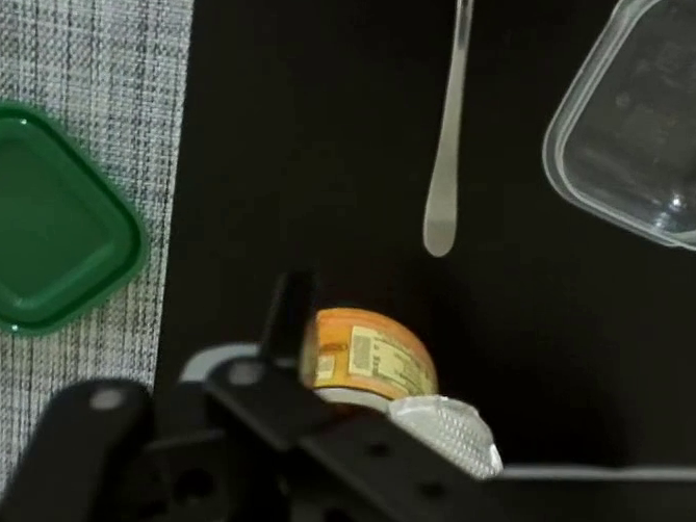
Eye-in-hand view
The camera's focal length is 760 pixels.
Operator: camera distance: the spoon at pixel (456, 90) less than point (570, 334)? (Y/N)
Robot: Y
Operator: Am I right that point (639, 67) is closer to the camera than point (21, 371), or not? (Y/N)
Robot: Y
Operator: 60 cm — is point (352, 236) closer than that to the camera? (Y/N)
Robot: Y
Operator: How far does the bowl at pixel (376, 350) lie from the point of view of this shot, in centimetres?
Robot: approximately 31.1 cm
